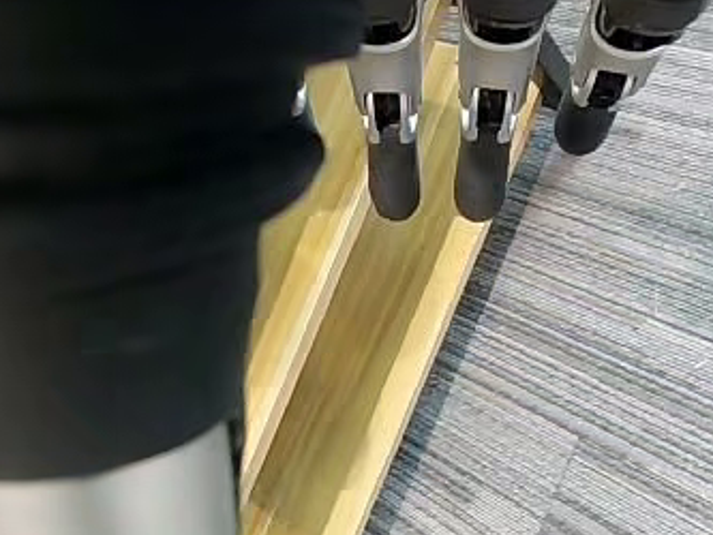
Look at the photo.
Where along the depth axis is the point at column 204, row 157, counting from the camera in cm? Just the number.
5
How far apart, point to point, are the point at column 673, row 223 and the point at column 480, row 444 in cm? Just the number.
28
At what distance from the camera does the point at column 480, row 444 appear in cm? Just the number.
64
